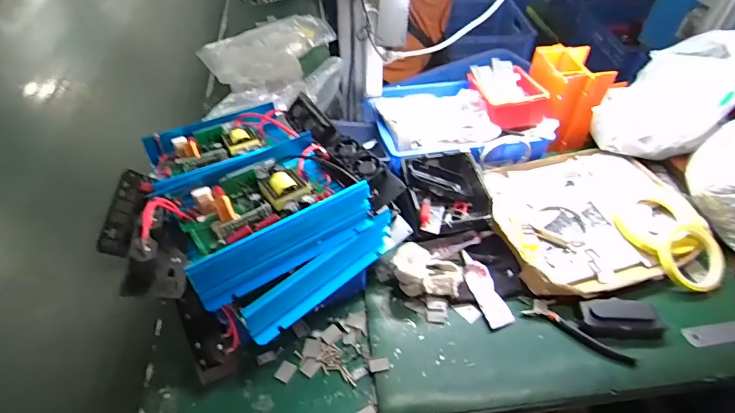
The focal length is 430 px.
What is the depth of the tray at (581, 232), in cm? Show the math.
Endpoints: (492, 224), (708, 226)
Real size ≈ 35.5 cm
Apparent size = √((708 − 492)² + (226 − 224)²) = 216 px
Distance = focal length × real size ÷ apparent size = 430 × 35.5 ÷ 216 = 70.7 cm
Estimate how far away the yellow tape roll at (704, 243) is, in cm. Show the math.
Endpoints: (656, 256), (724, 256)
Real size ≈ 10.0 cm
Apparent size = 724 − 656 = 68 px
Distance = focal length × real size ÷ apparent size = 430 × 10.0 ÷ 68 = 63.2 cm
